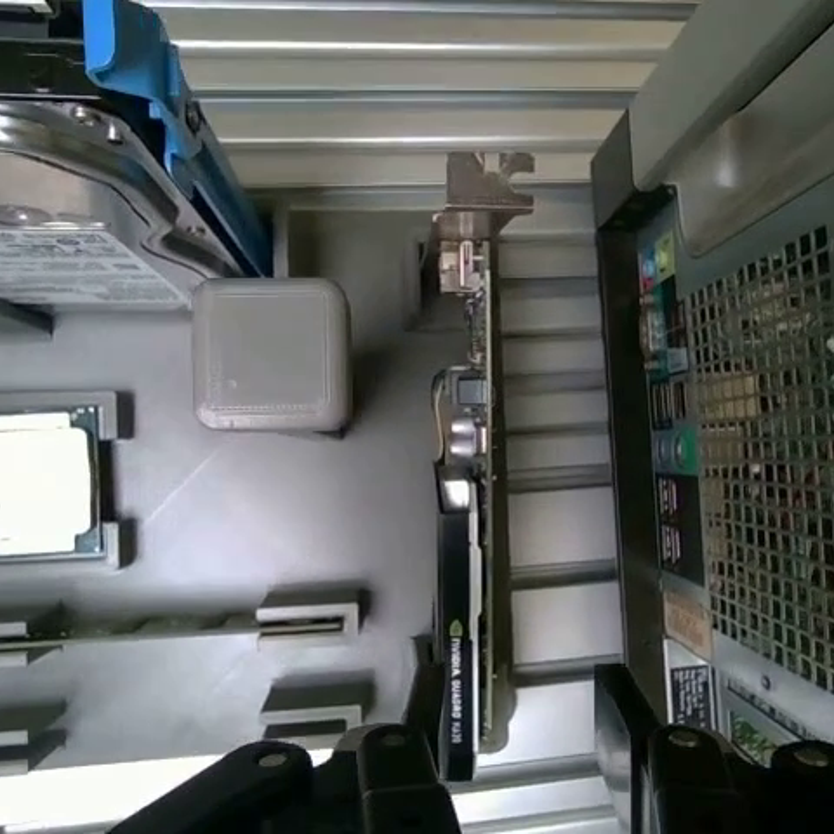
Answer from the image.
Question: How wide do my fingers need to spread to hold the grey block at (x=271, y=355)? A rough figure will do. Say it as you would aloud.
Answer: three centimetres

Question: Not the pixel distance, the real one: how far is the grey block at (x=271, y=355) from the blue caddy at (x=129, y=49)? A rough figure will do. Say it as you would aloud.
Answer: five centimetres

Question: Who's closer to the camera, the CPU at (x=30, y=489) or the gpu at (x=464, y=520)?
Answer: the gpu

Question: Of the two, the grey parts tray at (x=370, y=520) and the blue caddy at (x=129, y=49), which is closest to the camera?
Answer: the blue caddy

